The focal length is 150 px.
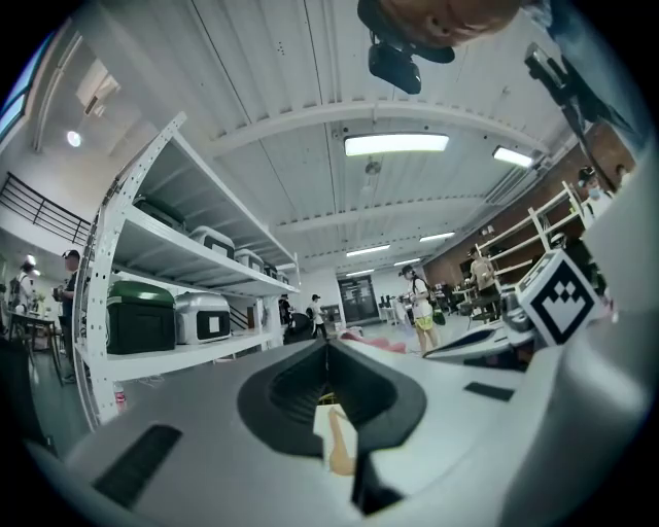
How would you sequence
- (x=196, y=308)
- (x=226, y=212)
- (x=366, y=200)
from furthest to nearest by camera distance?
(x=366, y=200), (x=226, y=212), (x=196, y=308)

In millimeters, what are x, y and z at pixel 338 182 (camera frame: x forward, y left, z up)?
(2158, -149, 1217)

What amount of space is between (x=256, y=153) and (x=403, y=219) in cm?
327.8

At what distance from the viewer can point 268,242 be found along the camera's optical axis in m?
1.431

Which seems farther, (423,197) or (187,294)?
(423,197)

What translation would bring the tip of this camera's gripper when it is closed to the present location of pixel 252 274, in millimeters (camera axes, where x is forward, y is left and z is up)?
(819, 487, -13)

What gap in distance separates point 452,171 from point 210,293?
3569 millimetres

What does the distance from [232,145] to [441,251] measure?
5.816 meters

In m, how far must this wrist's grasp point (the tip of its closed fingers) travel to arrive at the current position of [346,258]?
4.750

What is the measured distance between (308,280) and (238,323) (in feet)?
8.418

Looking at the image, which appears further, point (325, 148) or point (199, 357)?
point (325, 148)

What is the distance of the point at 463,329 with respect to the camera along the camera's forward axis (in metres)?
2.635

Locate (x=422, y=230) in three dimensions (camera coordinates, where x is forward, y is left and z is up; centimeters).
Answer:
(409.6, -277.2, 99.9)

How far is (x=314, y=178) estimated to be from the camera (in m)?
2.012

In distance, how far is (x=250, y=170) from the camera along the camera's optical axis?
5.384ft

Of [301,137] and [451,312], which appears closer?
[301,137]

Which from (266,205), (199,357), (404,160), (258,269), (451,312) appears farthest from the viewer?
(451,312)

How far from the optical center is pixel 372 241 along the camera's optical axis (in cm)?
430.4

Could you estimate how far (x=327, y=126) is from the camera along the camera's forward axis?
131.4 centimetres

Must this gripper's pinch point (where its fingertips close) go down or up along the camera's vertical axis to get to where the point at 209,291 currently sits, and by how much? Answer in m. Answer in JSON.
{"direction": "down", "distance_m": 0.188}

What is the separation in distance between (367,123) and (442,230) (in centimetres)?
418.7

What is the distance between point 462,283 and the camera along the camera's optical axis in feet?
13.261

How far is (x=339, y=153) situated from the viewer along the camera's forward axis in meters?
1.681

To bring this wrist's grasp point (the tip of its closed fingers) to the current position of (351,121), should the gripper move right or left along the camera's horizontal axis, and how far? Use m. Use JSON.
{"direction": "right", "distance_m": 0.239}

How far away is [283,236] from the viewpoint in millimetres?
3300

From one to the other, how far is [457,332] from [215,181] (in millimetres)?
4353

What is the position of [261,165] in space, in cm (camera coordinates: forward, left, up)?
(161.9, 81.8, 120.7)
